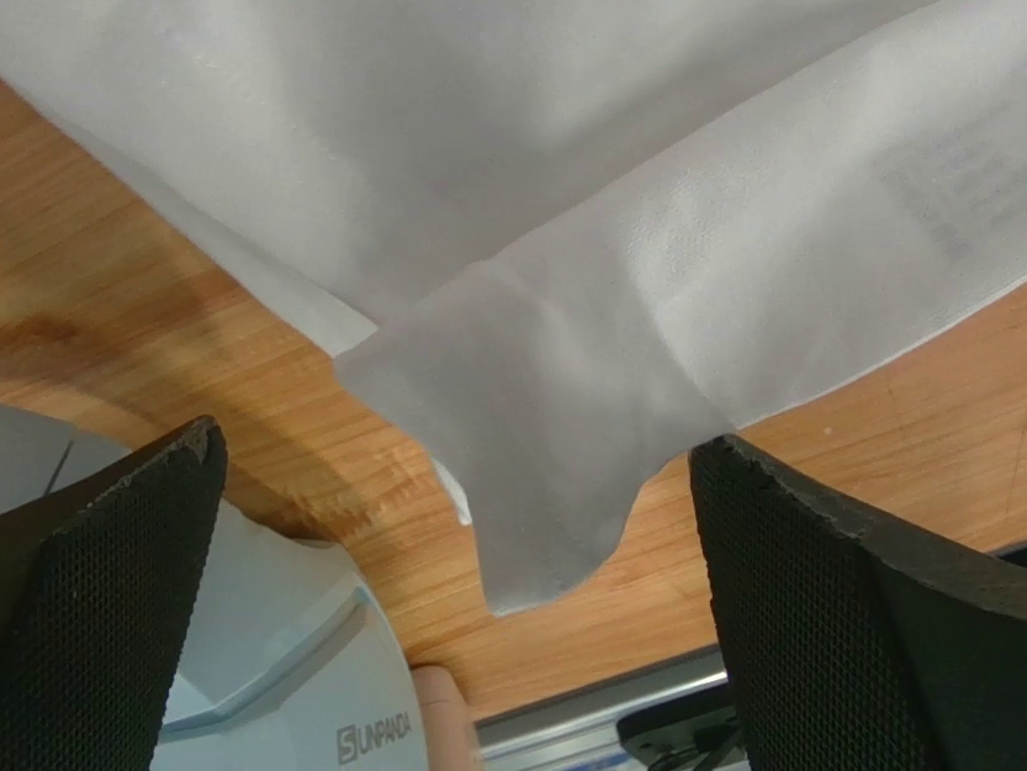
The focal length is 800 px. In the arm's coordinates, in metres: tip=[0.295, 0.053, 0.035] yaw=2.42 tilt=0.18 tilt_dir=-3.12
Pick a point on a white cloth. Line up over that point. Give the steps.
White cloth: pixel (641, 140)
Where the gripper would land: (439, 333)
Offset right in the image ≈ 0.036 m
Offset up in the image ≈ 0.045 m
Image right, in the arm's axes = (cos(yaw), sin(yaw)) = (cos(2.42), sin(2.42)) = (-0.751, 0.661)
Image up, in the arm's axes = (-sin(yaw), cos(yaw)) = (-0.661, -0.751)
Move = offset right × image right + offset up × image up = 0.036 × (-0.751, 0.661) + 0.045 × (-0.661, -0.751) = (-0.057, -0.010) m
Target = tip + move = (0.295, 0.053) + (-0.057, -0.010) = (0.238, 0.043) m
Distance to move = √((-0.057)² + (-0.010)²) = 0.058 m
Lined up to begin with (within 0.02 m)? 0.058 ≥ 0.02, so no
